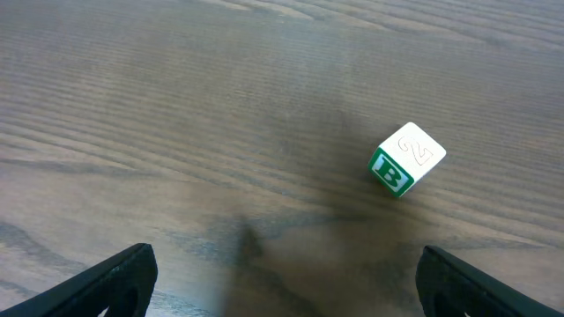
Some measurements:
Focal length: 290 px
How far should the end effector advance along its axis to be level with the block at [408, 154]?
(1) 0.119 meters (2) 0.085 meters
2
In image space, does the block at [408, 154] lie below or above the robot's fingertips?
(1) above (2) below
1
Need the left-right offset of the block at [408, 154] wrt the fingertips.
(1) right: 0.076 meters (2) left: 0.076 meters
1
